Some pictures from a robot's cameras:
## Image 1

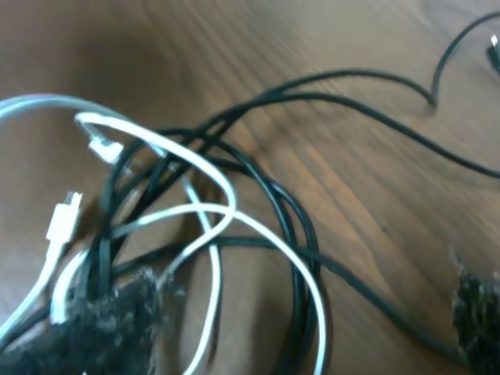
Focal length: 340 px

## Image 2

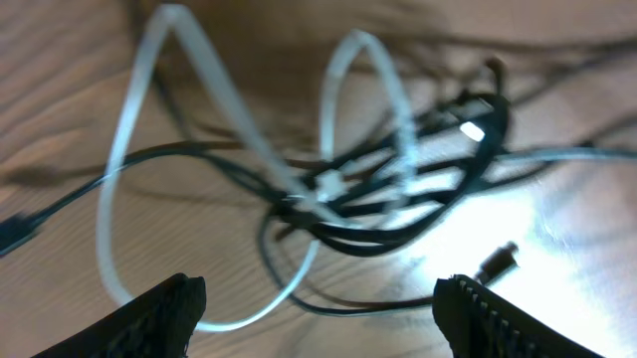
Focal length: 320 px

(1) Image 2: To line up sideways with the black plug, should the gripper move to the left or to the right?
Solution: Left
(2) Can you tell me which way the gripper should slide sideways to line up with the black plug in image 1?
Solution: Right
